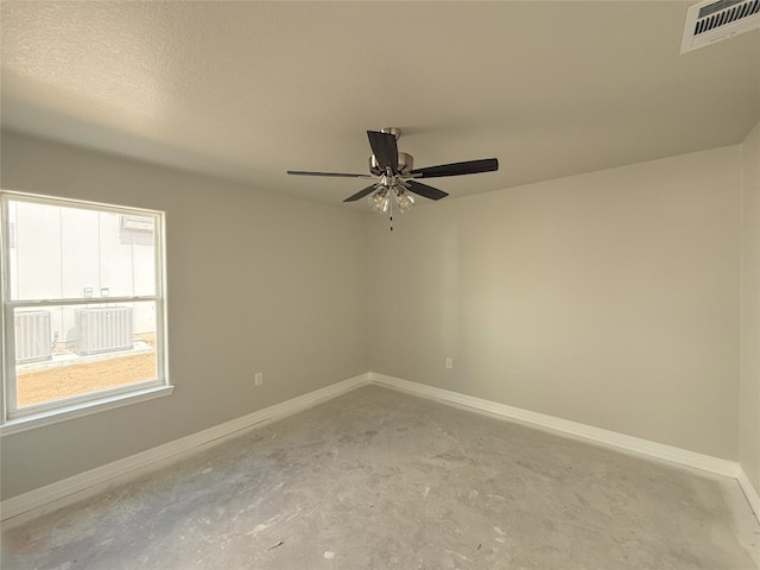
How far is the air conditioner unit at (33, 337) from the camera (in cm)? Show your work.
Edges: (33, 311), (33, 362)
Actual span ≈ 35.3 cm
Span in pixels = 362 − 311 = 51 px
Focal length ≈ 320 px
Distance from the camera = focal length × actual span / span in pixels = 320 × 35.3 / 51 = 221.5 cm
